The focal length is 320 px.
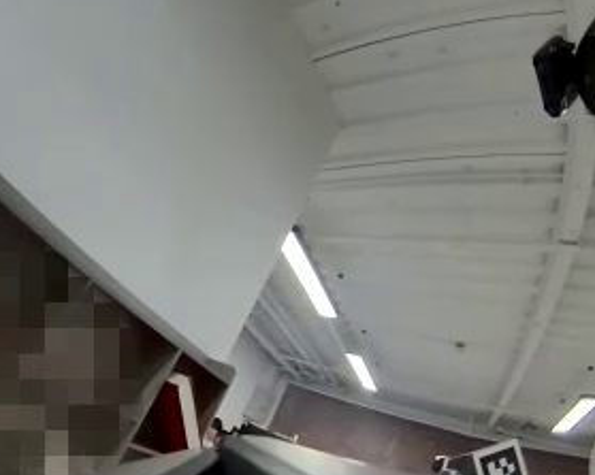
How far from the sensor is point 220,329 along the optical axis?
1060mm

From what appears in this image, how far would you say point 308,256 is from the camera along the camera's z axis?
2.385 m

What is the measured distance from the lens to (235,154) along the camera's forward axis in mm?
1135

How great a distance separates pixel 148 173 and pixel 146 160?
0.036 meters

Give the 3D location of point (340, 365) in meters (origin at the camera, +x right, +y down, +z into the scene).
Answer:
(0.713, 1.921, 4.773)

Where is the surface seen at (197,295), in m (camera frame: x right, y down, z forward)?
(-0.312, 0.180, 0.969)

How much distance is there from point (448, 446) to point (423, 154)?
14.897ft

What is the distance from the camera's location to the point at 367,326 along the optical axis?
12.272 feet

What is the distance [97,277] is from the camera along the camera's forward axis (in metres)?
0.583

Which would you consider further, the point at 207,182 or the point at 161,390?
the point at 207,182

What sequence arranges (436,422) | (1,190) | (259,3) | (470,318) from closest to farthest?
(1,190), (259,3), (470,318), (436,422)

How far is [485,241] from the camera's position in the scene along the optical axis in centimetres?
222.0

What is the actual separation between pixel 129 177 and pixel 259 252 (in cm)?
60.7

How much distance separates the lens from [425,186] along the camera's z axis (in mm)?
2099

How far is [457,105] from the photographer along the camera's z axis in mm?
1640

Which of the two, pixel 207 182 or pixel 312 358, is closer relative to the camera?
pixel 207 182

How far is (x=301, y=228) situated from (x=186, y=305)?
198.2cm

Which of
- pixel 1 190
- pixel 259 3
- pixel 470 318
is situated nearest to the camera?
pixel 1 190

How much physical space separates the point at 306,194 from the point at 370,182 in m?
0.816

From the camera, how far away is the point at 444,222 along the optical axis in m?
2.246

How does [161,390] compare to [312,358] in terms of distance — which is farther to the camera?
[312,358]

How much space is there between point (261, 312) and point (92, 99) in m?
3.891

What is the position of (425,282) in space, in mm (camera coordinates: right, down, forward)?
(1101, 358, 2788)
